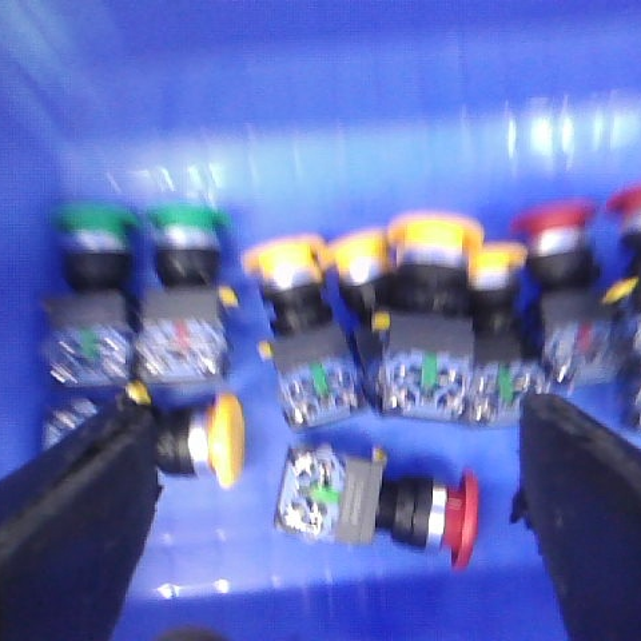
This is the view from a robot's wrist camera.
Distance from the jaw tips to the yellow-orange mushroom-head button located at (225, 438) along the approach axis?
128mm
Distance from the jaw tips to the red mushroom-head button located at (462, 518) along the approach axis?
120mm
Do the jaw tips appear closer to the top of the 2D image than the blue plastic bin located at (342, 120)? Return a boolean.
False
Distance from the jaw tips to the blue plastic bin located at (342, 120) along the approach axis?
207mm
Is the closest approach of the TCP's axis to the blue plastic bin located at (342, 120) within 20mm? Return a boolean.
False
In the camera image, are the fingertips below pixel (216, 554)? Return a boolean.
False
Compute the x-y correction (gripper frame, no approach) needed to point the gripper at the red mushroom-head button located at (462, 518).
Right 56mm, down 107mm
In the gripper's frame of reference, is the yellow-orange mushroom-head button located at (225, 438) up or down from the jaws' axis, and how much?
Down 74mm
